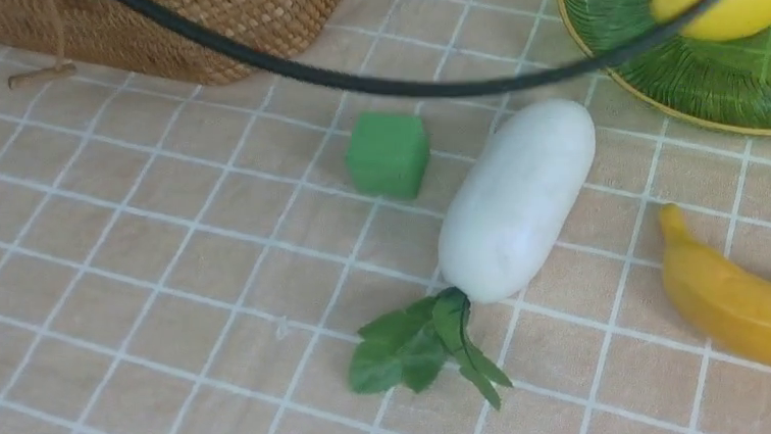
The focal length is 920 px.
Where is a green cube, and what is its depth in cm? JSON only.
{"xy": [388, 156], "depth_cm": 49.7}
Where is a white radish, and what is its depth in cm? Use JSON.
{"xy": [505, 218], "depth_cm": 45.2}
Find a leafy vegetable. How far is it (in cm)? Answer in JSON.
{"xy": [414, 337], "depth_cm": 45.1}
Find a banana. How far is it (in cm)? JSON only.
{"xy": [740, 306], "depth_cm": 42.9}
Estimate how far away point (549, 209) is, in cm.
46.3
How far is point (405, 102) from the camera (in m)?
0.564
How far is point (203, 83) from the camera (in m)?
0.583
